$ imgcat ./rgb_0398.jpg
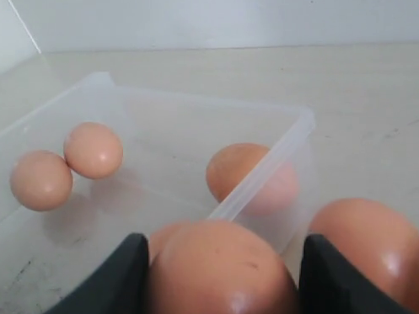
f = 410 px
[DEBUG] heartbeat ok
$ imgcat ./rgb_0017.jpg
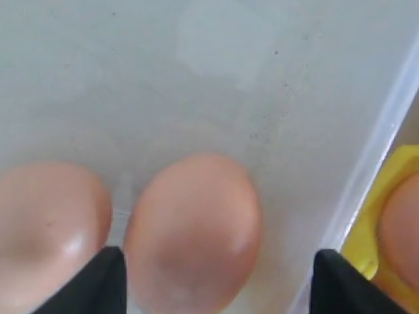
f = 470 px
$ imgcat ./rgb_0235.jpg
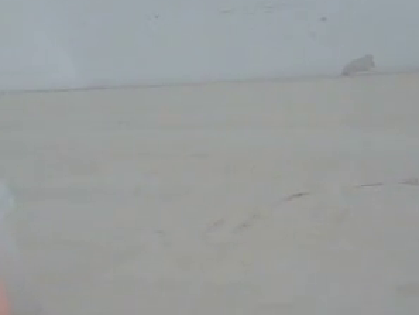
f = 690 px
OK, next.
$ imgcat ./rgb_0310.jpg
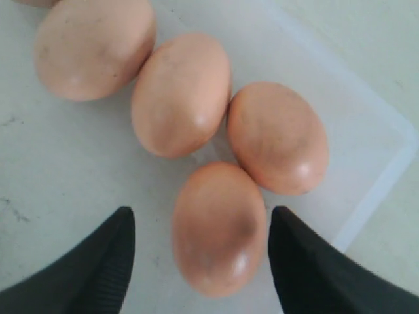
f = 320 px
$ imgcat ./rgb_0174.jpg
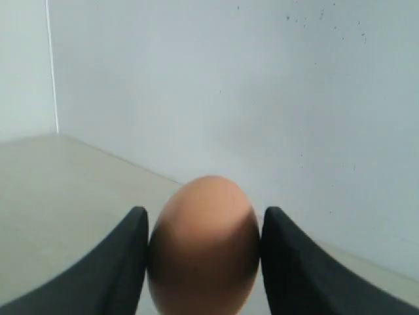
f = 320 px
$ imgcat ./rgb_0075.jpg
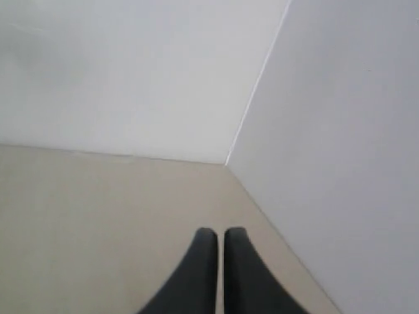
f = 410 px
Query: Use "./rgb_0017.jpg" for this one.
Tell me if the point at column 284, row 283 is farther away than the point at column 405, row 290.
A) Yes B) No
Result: A)
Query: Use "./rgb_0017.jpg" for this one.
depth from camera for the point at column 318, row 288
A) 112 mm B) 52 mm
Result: A)
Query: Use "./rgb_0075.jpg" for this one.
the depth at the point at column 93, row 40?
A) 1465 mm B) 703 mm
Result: B)
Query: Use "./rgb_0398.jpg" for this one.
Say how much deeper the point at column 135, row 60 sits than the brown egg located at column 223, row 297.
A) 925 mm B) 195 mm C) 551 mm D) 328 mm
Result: C)
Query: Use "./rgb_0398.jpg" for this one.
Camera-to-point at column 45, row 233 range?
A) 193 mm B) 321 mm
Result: B)
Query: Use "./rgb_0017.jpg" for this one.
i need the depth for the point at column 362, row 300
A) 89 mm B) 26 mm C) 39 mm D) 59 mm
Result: A)
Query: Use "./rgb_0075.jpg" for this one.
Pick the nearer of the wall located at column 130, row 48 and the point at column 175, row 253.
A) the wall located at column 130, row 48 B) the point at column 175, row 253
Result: B)
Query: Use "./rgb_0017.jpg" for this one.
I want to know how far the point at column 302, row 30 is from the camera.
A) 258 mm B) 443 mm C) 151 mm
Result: C)
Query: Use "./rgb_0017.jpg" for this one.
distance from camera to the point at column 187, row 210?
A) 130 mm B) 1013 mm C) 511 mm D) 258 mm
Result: A)
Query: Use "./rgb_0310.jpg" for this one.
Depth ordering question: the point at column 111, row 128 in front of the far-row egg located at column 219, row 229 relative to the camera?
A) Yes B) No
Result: B)
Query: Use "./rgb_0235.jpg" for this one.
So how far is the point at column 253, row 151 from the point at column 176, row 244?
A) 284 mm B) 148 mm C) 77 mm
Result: C)
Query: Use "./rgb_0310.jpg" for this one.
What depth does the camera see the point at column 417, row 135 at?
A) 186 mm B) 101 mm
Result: A)
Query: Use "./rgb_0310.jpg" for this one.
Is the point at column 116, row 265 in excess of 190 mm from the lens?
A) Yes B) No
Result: B)
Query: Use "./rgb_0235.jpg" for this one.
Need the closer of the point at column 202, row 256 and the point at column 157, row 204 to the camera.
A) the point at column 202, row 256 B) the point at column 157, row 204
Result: A)
